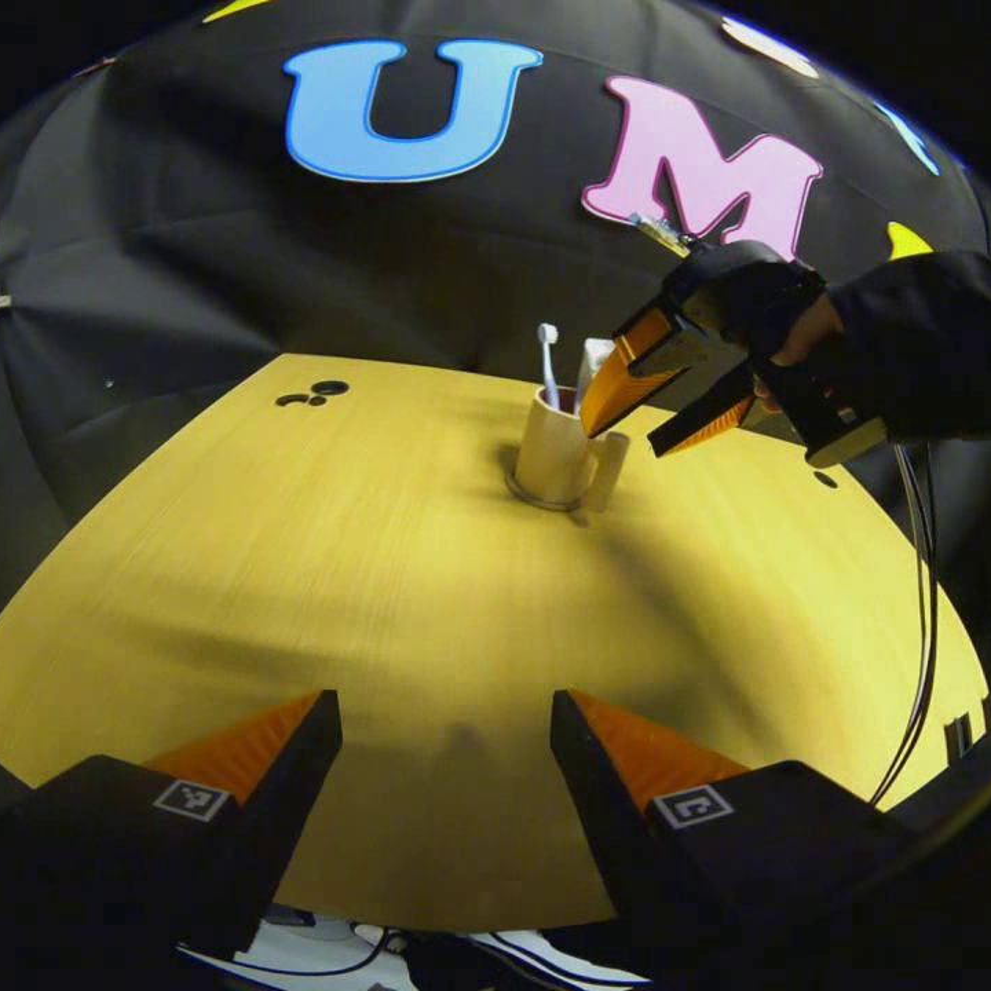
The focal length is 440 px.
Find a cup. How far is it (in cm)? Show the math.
Location: (569, 465)
Opposite edges: (523, 438), (621, 467)
Apparent span = √((621 - 523)² + (467 - 438)²) = 102 px
Actual span ≈ 9.5 cm
Depth = focal length · actual span / apparent span = 440 · 9.5 / 102 = 41.0 cm
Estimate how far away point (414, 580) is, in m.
0.331
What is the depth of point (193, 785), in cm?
6.8
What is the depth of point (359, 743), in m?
0.215
